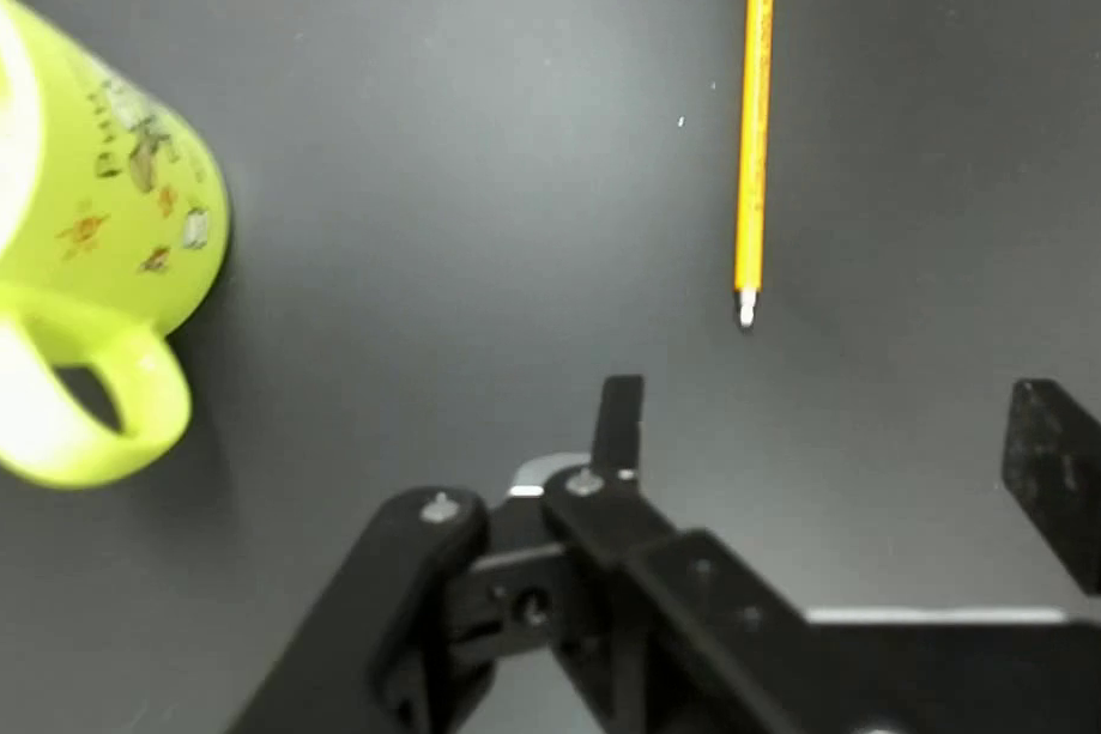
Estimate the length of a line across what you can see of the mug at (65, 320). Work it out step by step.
Real span ≈ 9.7 cm
Endpoints: (65, 34), (65, 487)
Span in pixels = 487 − 34 = 453 px
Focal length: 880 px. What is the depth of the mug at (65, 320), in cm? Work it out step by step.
Depth = focal length × real span ÷ span in pixels = 880 × 9.7 ÷ 453 = 18.8 cm
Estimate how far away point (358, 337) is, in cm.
26.4
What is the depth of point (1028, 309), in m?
0.29
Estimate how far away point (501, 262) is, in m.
0.27
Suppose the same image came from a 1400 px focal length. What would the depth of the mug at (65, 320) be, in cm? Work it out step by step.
Depth = focal length × real span ÷ span in pixels = 1400 × 9.7 ÷ 453 = 30.0 cm
